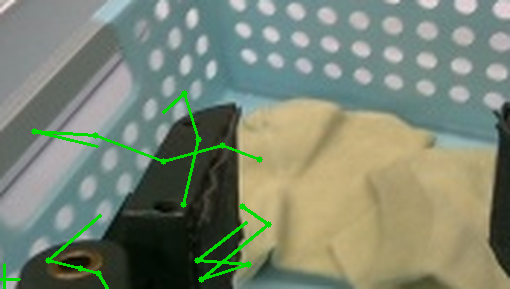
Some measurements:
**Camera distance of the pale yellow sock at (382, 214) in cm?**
23.9

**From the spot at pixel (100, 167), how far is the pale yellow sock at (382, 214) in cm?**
11.3

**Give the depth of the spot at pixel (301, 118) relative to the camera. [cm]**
27.9

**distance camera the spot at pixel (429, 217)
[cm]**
22.3

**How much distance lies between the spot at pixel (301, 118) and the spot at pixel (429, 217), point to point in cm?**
7.9

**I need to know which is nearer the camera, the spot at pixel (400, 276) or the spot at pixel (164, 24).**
spot at pixel (400, 276)

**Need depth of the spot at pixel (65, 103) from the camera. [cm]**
23.9

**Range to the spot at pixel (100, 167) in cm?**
25.9

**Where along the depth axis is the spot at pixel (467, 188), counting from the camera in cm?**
23.9

